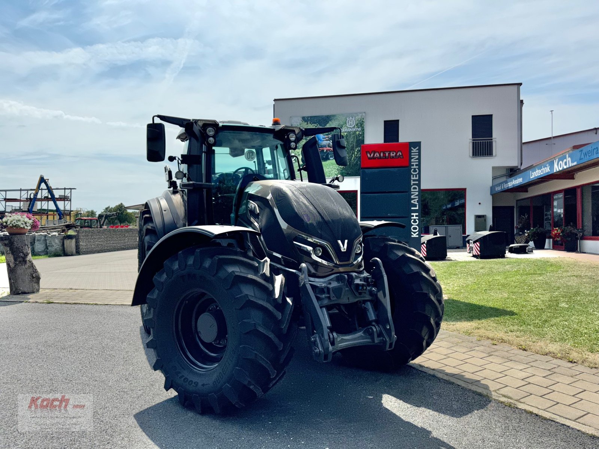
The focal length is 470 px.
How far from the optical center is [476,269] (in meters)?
13.4

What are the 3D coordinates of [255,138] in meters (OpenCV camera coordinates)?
(-0.49, -0.96, 5.21)

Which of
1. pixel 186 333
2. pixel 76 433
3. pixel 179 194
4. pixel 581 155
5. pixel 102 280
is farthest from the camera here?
pixel 581 155

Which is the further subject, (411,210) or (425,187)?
(425,187)

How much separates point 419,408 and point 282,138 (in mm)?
3189

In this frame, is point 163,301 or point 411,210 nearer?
point 163,301

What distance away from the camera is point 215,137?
491cm

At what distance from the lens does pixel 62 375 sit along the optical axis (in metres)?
4.55

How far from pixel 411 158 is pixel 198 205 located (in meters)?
6.17

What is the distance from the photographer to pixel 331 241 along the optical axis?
12.3ft

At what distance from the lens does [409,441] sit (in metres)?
3.12

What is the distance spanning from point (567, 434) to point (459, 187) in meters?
26.3

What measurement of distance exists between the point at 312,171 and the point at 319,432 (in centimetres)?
318

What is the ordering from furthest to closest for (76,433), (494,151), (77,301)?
(494,151)
(77,301)
(76,433)

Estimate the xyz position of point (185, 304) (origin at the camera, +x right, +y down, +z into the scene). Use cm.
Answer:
(-95, 66, 389)

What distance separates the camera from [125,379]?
4449 mm

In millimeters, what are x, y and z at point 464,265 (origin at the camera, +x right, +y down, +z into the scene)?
(5146, 1291, 14570)

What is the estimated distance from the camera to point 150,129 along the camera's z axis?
4.51 m

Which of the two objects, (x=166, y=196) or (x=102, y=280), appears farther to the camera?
(x=102, y=280)

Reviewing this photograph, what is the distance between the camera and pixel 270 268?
3.80 meters

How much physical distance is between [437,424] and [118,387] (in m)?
2.76

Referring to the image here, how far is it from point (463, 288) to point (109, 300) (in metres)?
7.28

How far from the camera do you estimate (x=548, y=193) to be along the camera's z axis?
23.4 meters
